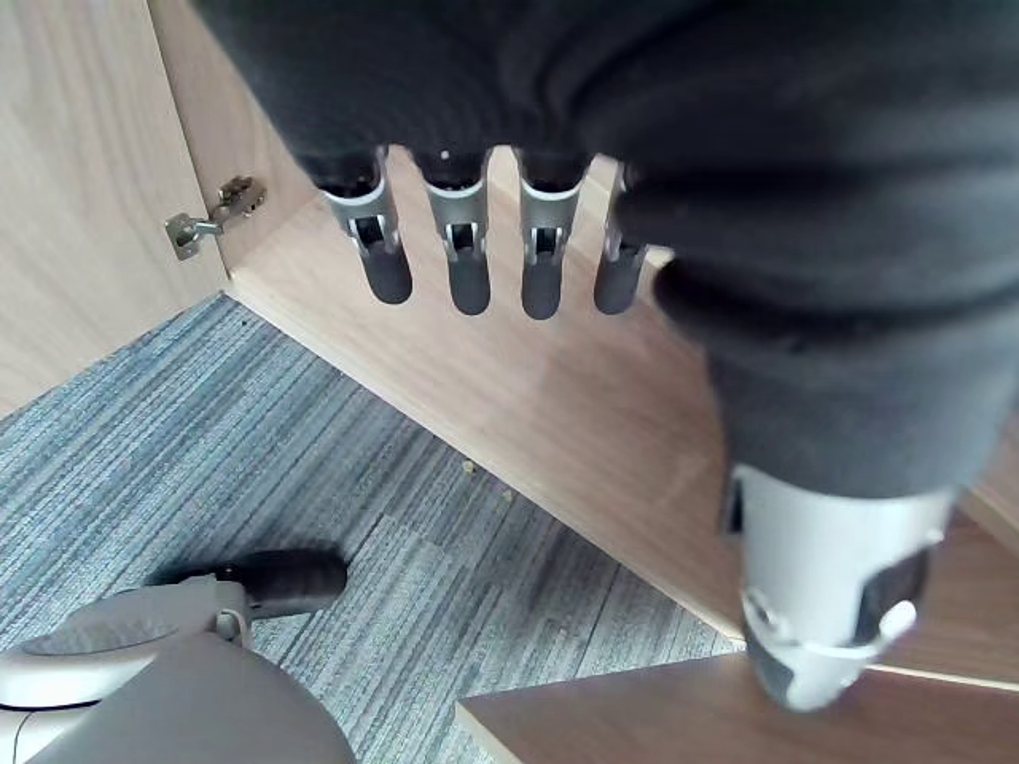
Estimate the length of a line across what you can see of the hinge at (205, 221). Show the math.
Physical span: about 10.0 cm
Edges: (172, 243), (263, 185)
Span in pixels = sqrt((263 - 172)^2 + (243 - 185)^2) = 108 px
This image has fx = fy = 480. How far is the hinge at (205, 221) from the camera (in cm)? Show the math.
Depth = focal length * physical span / span in pixels = 480 * 10.0 / 108 = 44.4 cm
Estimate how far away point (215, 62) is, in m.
0.344
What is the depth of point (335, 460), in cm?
57.7
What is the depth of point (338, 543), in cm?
55.2
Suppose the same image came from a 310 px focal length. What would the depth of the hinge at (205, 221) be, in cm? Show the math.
Depth = focal length * physical span / span in pixels = 310 * 10.0 / 108 = 28.7 cm
